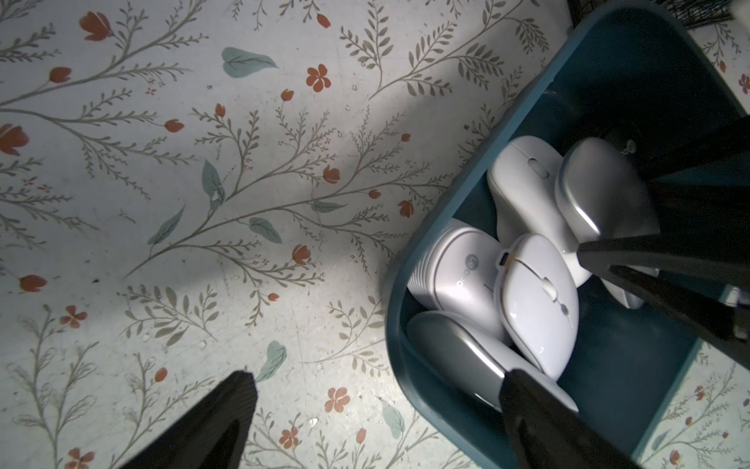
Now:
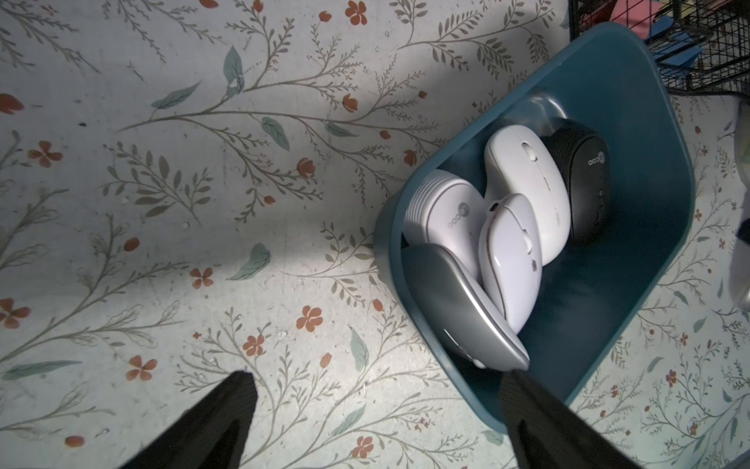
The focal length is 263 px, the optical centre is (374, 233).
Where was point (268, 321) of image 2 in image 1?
[297, 412]
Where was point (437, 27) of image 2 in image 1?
[408, 58]
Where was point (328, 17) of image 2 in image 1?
[290, 94]
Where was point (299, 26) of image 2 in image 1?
[264, 115]
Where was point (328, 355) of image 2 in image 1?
[363, 430]
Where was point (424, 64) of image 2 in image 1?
[401, 104]
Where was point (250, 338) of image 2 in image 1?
[284, 432]
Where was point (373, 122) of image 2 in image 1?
[359, 185]
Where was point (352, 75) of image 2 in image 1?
[327, 145]
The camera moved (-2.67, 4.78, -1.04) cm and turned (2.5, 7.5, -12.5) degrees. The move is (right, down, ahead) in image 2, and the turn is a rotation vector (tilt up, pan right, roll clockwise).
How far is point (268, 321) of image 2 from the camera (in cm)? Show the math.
Same point in image 1: (297, 412)
Lens distortion: small, but non-square pixels can throw off triangulation
Depth: about 16.7 cm
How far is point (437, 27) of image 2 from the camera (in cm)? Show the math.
Same point in image 1: (408, 58)
Lens distortion: small, but non-square pixels can throw off triangulation
Depth: about 20.5 cm
